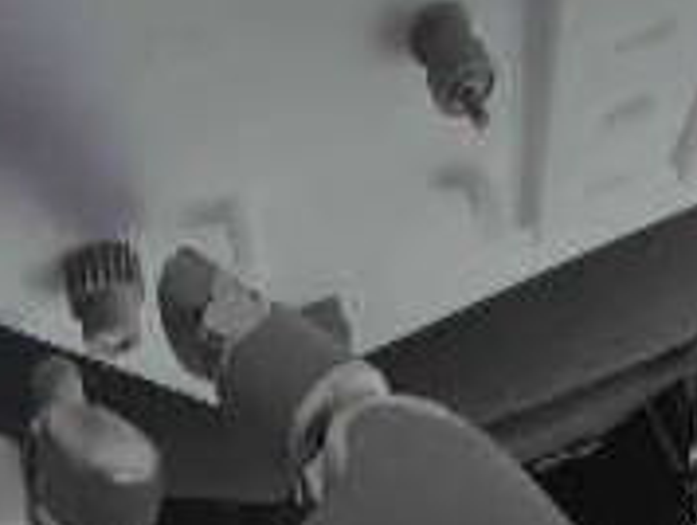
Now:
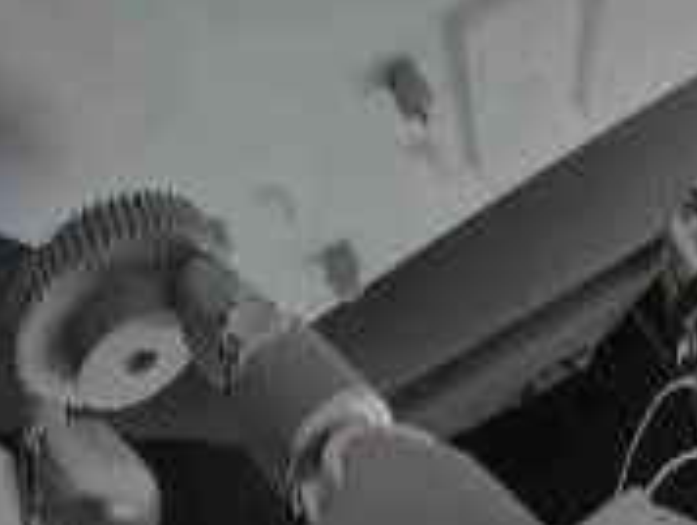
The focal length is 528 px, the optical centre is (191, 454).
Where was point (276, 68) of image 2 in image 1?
out of view
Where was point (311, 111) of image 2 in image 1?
[278, 72]
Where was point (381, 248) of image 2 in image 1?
[377, 322]
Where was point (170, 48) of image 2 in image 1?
out of view
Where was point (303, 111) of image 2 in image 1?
[263, 69]
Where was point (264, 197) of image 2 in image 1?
[202, 217]
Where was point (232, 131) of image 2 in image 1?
[127, 88]
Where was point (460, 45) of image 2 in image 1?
out of view
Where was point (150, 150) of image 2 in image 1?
out of view
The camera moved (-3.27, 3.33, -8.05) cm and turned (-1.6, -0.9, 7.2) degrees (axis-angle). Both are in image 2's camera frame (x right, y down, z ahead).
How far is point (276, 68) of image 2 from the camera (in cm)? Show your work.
Same point in image 1: out of view, so can't triangulate
Depth by eye ≈ 15.1 cm
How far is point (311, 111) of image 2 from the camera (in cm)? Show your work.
Same point in image 1: (278, 72)
Lens distortion: too large to triangulate
Depth by eye ≈ 17.5 cm
